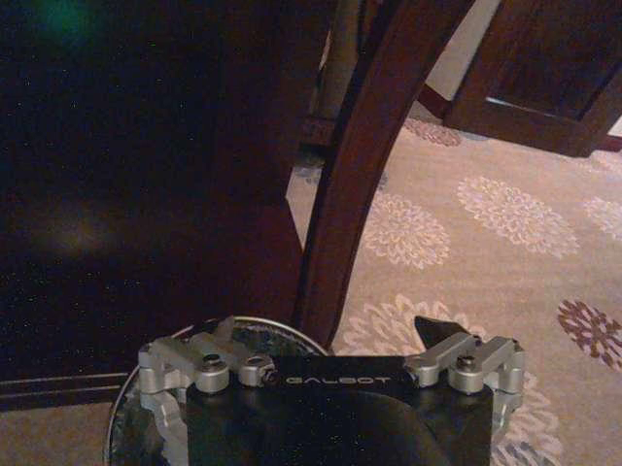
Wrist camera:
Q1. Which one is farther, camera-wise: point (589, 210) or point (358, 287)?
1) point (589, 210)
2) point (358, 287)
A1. 1) point (589, 210)

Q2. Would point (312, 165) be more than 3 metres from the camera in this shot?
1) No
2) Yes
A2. 1) No

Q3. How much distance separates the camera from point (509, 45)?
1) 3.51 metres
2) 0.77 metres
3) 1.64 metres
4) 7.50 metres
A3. 3) 1.64 metres

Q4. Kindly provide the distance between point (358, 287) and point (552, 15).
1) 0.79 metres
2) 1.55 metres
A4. 2) 1.55 metres

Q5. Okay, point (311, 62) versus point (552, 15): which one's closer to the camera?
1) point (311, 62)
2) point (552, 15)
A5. 1) point (311, 62)

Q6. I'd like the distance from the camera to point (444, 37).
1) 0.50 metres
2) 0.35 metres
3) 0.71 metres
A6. 2) 0.35 metres

